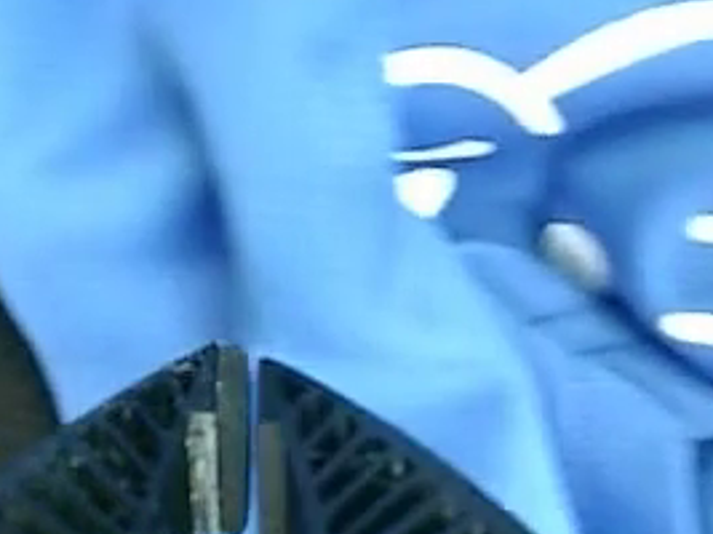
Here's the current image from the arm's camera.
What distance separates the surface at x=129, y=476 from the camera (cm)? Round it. 11
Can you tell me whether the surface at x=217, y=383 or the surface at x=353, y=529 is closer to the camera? surface at x=353, y=529
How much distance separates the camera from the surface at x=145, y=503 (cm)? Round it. 11
